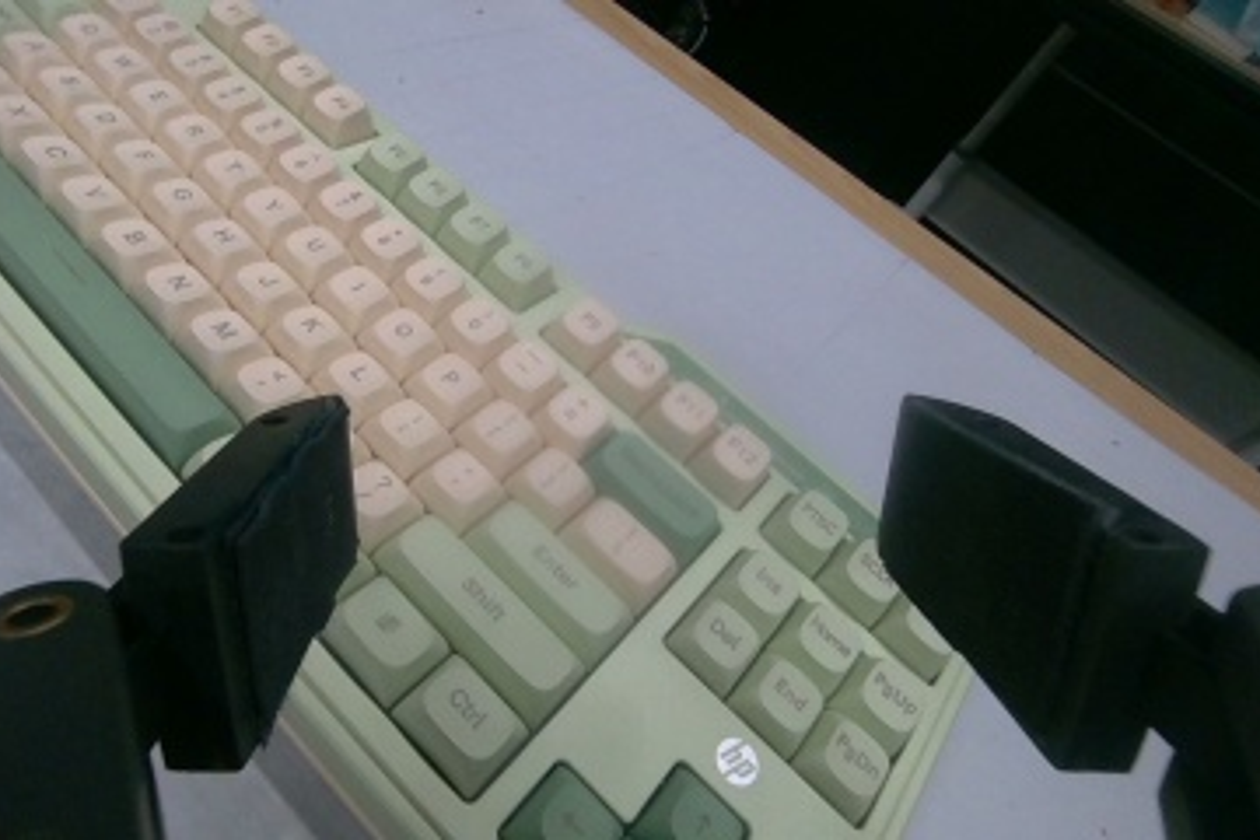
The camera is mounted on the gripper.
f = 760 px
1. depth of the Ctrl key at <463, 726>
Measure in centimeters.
14.6 centimeters.
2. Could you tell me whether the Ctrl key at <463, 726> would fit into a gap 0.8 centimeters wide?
nope
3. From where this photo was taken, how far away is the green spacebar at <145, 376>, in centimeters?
17.2 centimeters from the camera.
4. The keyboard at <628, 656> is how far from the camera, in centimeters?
Somewhere near 17.3 centimeters.
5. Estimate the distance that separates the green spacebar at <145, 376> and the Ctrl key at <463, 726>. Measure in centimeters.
Around 10.5 centimeters, point to point.
